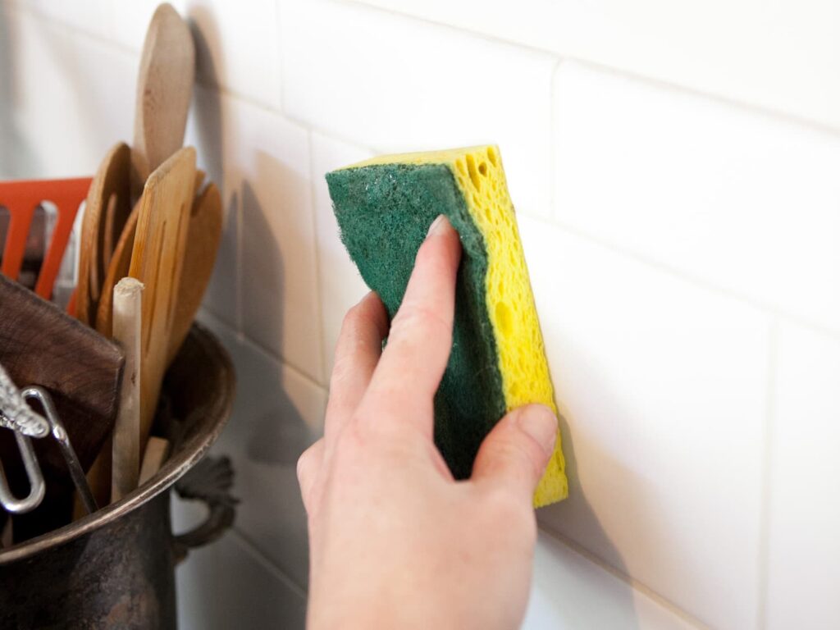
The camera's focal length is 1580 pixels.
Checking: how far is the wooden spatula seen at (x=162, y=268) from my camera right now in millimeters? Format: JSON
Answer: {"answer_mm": 637}
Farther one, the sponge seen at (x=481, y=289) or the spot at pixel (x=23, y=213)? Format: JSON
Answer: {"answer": "spot at pixel (x=23, y=213)"}
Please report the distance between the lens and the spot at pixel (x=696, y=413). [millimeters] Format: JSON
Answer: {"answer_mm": 524}
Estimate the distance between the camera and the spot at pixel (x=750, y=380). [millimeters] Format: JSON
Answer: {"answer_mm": 505}
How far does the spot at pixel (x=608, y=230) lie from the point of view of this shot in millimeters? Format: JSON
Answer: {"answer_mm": 527}
